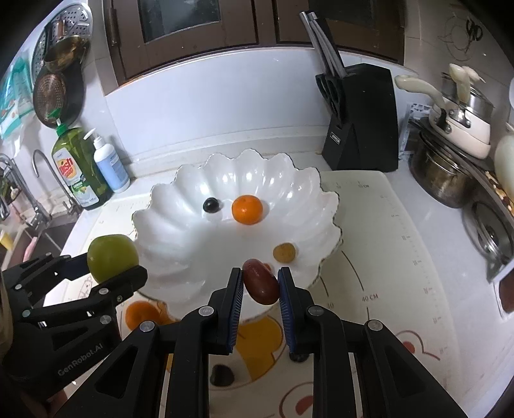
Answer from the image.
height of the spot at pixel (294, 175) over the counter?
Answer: 5.3 cm
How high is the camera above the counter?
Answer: 23.5 cm
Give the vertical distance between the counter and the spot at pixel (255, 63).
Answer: 21.7 cm
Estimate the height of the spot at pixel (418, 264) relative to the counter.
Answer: 0.0 cm
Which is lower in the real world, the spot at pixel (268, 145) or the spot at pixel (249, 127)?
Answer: the spot at pixel (268, 145)
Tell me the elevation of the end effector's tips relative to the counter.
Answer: 11.4 cm
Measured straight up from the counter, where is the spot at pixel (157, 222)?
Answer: 3.7 cm
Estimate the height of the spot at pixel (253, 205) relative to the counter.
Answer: 4.1 cm
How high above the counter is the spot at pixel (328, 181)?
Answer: 0.0 cm
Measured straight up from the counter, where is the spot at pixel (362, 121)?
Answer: 12.2 cm
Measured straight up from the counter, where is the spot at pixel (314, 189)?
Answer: 5.5 cm
